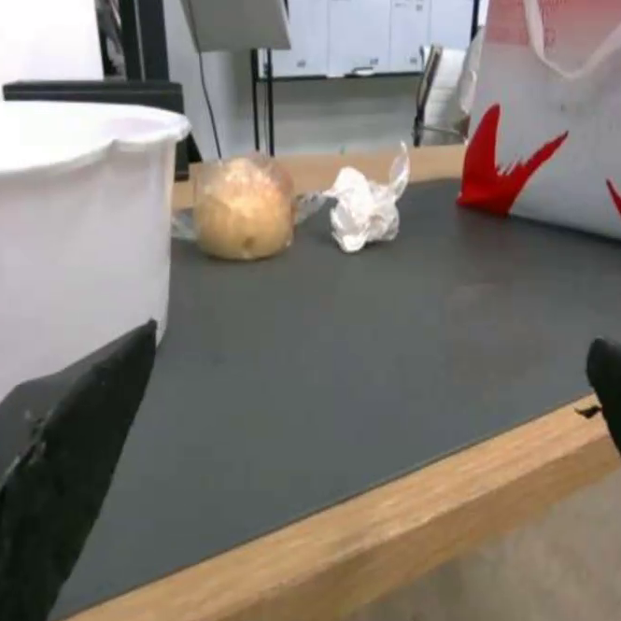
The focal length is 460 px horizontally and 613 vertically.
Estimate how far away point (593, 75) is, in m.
0.366
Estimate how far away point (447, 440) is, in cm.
20.3
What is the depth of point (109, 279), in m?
0.199
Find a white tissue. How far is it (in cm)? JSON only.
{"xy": [366, 214], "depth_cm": 39.3}
